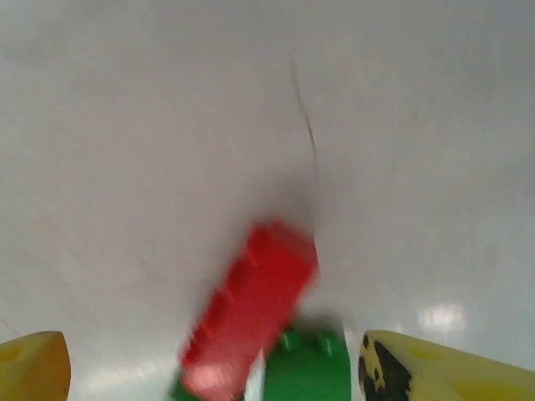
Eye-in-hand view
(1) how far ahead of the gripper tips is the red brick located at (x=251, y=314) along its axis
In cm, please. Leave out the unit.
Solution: 4.8
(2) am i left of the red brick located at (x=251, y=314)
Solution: yes
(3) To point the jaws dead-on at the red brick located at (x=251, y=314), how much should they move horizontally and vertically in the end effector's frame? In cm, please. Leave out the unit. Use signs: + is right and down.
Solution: 1.4, 3.3
